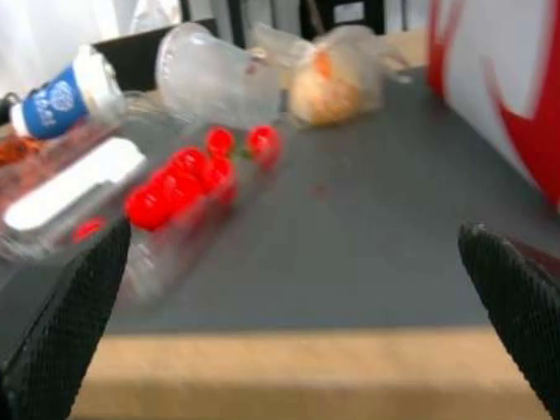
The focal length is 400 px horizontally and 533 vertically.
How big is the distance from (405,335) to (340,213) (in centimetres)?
10.1

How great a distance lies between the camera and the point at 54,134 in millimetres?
504

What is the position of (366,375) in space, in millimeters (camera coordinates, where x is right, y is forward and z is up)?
(36, 171, -52)

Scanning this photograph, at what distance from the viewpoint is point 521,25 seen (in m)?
0.23

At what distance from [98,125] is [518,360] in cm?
42.1

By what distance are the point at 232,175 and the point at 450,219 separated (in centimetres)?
14.5

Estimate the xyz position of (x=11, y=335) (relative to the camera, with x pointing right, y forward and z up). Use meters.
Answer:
(-0.049, 0.071, -0.017)

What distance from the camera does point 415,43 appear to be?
64.6cm

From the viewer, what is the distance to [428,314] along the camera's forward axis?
0.19 metres

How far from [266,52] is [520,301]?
368 millimetres

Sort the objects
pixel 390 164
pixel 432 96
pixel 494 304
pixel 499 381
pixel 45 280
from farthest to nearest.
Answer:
1. pixel 432 96
2. pixel 390 164
3. pixel 499 381
4. pixel 494 304
5. pixel 45 280

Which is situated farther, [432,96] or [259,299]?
[432,96]

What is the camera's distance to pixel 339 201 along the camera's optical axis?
286mm

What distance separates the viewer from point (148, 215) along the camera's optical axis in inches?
11.07

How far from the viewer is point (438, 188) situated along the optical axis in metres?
0.28

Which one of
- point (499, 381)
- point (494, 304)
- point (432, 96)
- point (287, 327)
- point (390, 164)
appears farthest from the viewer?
point (432, 96)

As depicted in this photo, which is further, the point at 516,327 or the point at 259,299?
the point at 259,299

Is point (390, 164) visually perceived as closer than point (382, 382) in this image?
No

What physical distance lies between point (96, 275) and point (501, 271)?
101mm

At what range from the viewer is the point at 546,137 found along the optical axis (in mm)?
225

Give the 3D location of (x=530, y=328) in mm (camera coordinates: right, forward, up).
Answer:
(57, 93, -20)

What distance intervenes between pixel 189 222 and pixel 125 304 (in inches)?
2.17

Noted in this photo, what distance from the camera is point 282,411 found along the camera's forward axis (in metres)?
0.18
